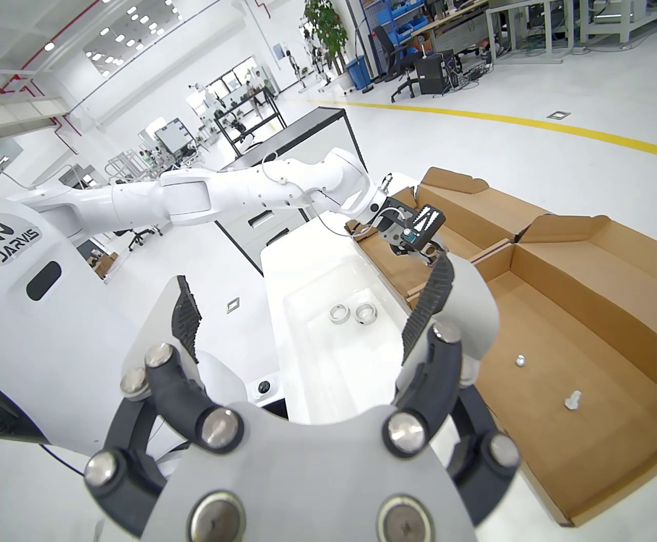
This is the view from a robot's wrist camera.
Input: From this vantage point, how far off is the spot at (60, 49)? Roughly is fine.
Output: Approximately 4.0 m
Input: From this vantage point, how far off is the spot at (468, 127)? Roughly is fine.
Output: Approximately 2.2 m
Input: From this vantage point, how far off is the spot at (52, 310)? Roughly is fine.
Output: Approximately 0.3 m
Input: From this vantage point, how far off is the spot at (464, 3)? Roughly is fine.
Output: Approximately 2.7 m
